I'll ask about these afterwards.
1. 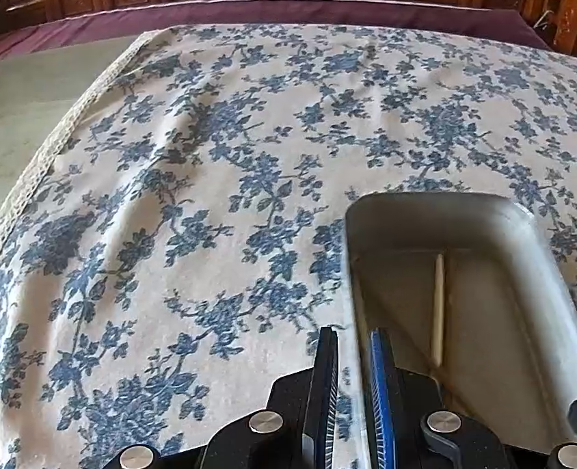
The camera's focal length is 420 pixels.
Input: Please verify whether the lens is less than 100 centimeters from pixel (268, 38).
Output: yes
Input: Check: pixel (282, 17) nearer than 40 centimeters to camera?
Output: no
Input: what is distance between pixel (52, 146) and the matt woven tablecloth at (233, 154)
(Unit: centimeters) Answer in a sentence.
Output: That's roughly 21.6 centimeters.
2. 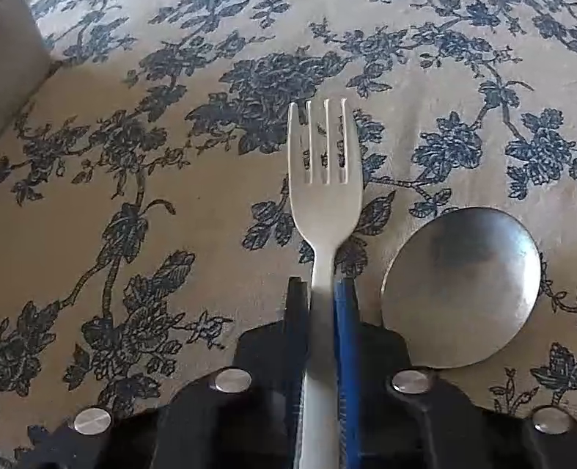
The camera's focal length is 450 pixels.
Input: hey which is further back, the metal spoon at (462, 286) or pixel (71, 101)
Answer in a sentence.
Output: Pixel (71, 101) is further.
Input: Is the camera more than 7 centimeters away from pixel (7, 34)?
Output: yes
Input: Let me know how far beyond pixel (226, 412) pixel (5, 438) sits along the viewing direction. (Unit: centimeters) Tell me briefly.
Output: 3.9 centimeters.
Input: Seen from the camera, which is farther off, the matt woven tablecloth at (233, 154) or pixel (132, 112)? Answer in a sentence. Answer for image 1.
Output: Pixel (132, 112) is the more distant one.
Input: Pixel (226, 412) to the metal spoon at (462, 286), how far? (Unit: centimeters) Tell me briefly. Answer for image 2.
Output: 7.5 centimeters or so.
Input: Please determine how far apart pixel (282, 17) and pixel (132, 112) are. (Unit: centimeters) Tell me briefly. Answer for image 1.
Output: Estimated: 66.6 centimeters.
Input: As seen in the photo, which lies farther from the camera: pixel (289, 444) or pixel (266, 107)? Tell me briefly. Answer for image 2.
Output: Pixel (266, 107), I'd say.
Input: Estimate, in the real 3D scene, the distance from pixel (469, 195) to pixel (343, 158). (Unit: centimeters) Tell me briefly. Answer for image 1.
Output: Roughly 13.6 centimeters.
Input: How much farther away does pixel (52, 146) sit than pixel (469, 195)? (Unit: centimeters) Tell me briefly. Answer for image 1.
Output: Close to 15.4 centimeters.
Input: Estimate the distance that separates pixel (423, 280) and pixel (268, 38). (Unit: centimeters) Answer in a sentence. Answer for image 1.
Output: It comes to 44.9 centimeters.
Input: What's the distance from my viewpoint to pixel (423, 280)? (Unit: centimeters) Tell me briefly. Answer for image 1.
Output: Maybe 26.7 centimeters.
